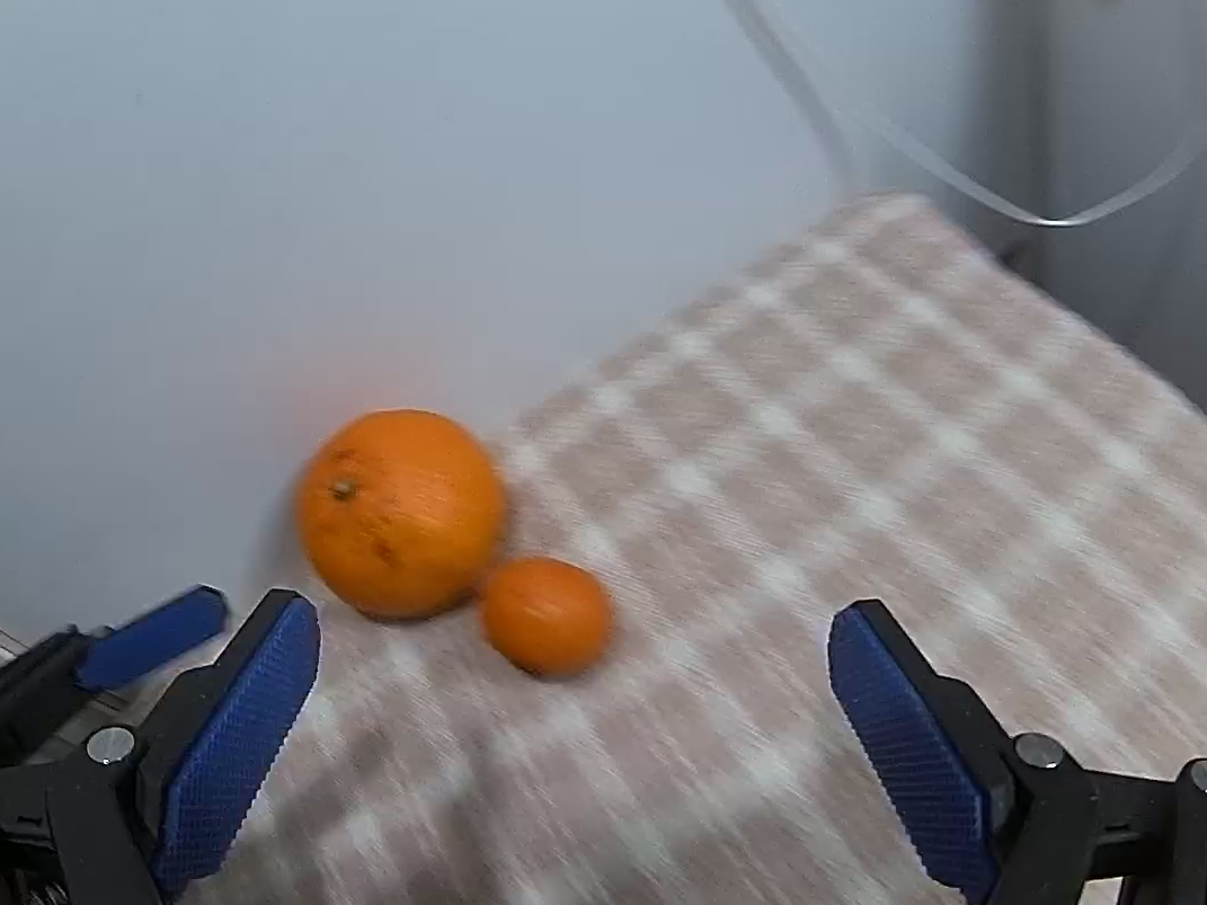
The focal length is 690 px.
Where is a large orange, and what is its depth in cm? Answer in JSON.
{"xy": [402, 498], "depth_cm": 21.0}
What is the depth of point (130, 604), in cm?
24.7
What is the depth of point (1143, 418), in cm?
17.6
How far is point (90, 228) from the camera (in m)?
0.166
